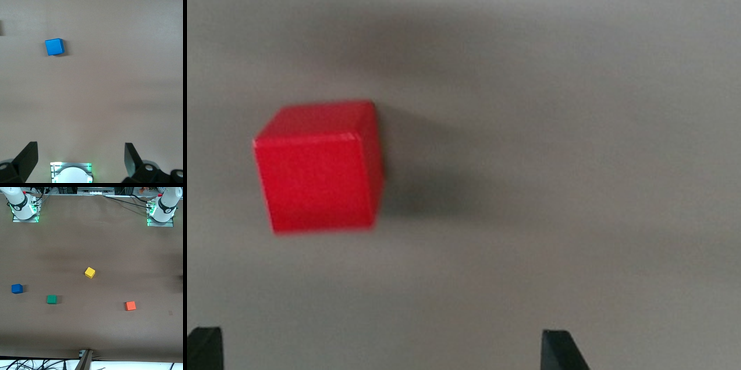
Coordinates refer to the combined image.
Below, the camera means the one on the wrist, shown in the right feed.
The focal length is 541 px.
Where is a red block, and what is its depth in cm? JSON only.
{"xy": [318, 168], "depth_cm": 23.9}
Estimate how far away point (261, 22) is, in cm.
26.5
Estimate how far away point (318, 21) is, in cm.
26.4
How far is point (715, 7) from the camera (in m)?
0.26
